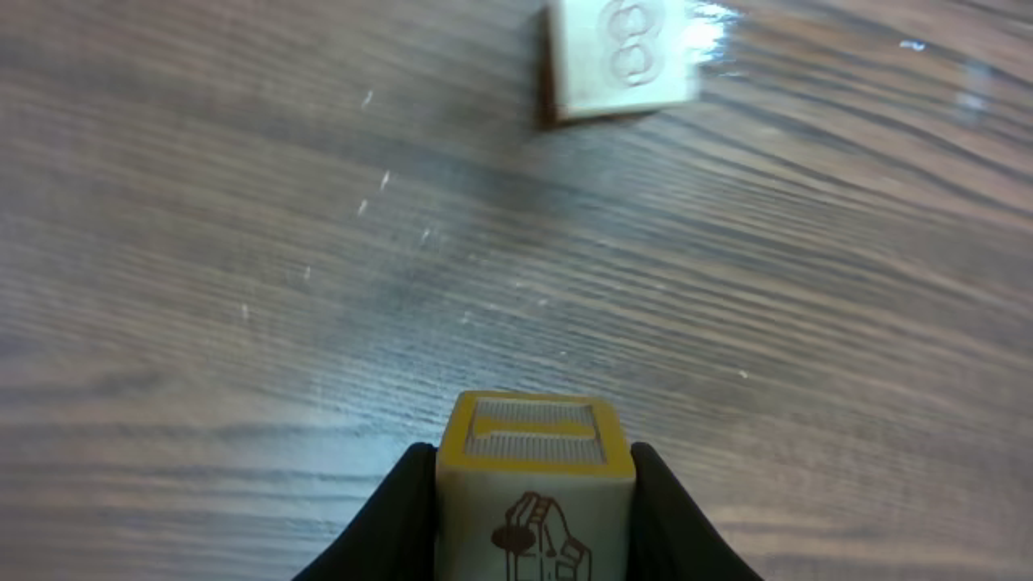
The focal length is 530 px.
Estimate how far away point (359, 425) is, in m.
0.17
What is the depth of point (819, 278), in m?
0.16
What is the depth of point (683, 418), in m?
0.17
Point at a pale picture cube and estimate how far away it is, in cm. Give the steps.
Pixel: (536, 467)
Opposite edges: (438, 486), (633, 486)
Size in the image = 633 − 438 = 195 px
Physical size ≈ 2.9 cm
Depth = focal length × physical size ÷ size in the image = 530 × 2.9 ÷ 195 = 7.9 cm
